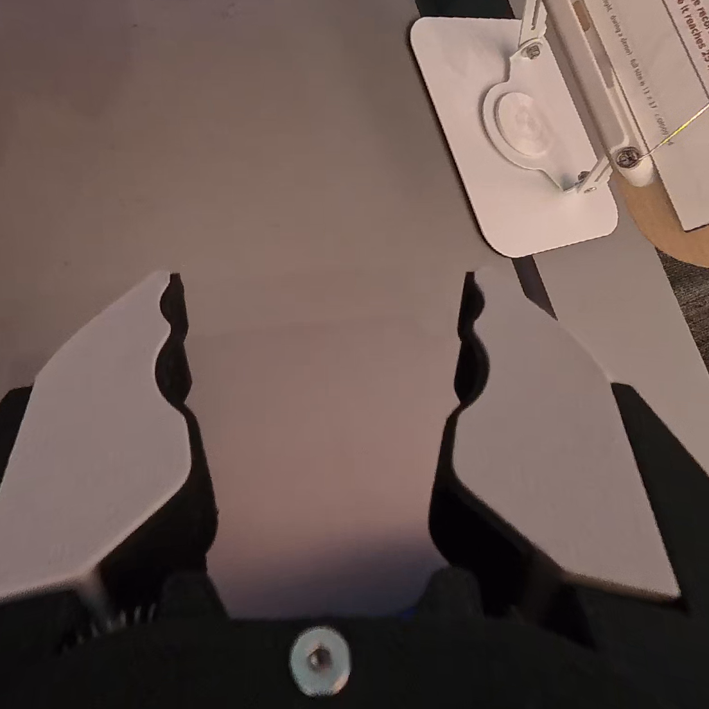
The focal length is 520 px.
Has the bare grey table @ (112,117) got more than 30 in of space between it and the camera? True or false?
False
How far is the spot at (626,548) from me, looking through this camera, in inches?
2.7
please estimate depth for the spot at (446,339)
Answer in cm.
38.5
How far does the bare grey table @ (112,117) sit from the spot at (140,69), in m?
0.043
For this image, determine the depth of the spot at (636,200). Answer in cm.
30.3
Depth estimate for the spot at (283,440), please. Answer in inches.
12.6
